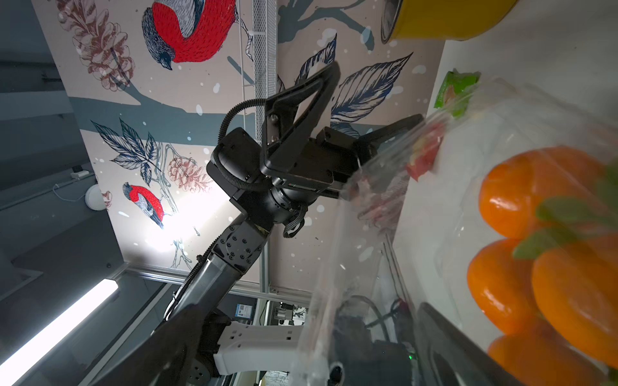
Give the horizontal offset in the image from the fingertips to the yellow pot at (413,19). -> Right: 5 inches
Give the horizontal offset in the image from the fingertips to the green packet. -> Right: 8 inches
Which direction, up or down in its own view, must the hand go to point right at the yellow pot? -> Up
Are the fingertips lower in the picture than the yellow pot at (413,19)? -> Yes
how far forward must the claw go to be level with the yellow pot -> 9 inches
